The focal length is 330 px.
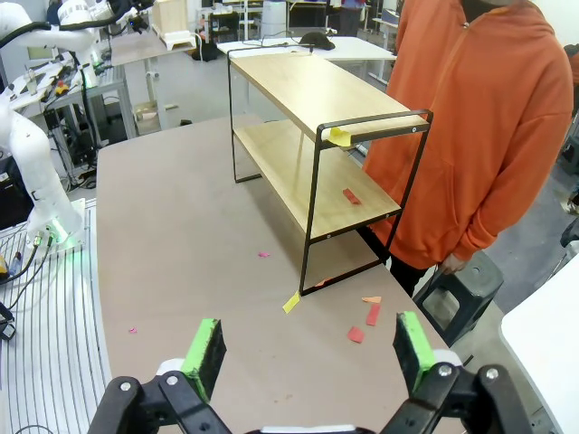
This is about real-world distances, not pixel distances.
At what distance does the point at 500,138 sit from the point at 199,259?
24.78 inches

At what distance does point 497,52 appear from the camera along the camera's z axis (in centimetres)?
37.4

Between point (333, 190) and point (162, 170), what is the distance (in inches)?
22.95

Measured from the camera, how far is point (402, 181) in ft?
1.957

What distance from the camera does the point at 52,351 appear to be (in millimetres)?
645

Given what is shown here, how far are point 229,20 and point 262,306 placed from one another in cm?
362.2

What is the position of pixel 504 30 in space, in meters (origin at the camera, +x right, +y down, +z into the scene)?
(0.341, -0.298, 0.353)

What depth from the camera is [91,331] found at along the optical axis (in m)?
0.699

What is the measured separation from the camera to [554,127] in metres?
0.356

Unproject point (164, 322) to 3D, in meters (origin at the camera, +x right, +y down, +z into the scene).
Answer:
(-0.225, 0.186, 0.597)

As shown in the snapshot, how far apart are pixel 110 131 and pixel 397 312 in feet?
8.326

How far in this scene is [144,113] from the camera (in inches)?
86.20

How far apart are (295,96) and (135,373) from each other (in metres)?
0.551

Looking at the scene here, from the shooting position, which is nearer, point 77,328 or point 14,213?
point 77,328

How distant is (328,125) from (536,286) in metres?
1.862

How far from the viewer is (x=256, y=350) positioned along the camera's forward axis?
1.814ft

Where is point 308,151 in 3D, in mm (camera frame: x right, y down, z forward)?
(60, -158, 682)

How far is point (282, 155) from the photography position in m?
0.673

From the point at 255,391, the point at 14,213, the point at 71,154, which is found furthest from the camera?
the point at 71,154

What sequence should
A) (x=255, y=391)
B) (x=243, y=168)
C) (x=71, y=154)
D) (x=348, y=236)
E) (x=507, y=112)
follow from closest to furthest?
(x=507, y=112) → (x=255, y=391) → (x=348, y=236) → (x=243, y=168) → (x=71, y=154)

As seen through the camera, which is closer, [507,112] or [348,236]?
[507,112]

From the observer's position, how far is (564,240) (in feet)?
4.605
